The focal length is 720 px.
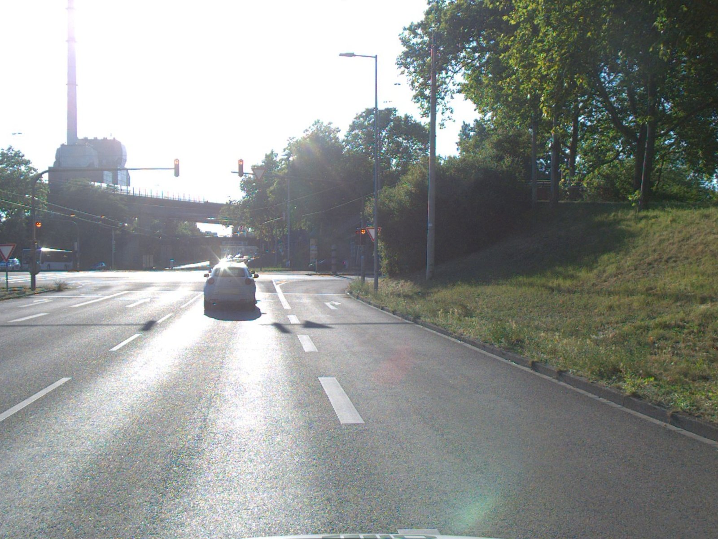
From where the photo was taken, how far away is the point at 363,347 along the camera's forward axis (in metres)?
13.8

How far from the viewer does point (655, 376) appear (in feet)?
31.6

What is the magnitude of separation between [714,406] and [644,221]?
2061 cm

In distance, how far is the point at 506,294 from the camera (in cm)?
2305

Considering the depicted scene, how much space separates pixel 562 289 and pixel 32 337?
14521mm

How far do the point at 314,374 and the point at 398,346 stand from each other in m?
4.13

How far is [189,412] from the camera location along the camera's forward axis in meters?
7.49

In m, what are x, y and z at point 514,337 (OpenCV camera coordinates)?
(3.07, 1.28, 14.44)

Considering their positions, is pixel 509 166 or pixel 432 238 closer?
pixel 432 238

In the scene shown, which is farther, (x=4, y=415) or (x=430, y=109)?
(x=430, y=109)

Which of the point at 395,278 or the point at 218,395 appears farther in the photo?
the point at 395,278

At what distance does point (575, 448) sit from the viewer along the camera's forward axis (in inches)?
253

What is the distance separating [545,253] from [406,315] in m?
10.4

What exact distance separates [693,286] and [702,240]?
5619 mm

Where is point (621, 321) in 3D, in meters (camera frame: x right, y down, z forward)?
(5.40, 1.02, 15.07)

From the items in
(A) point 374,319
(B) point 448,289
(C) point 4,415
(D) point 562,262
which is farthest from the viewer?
(B) point 448,289

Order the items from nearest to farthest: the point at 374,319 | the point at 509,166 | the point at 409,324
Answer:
1. the point at 409,324
2. the point at 374,319
3. the point at 509,166

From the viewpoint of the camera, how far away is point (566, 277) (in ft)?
76.2

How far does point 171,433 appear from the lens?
6579 mm

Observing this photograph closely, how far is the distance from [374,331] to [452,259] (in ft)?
69.9

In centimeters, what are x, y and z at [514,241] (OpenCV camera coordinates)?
(745, -126, 3497)

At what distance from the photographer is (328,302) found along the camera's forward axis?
28.4 m

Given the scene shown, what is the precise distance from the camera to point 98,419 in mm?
7006
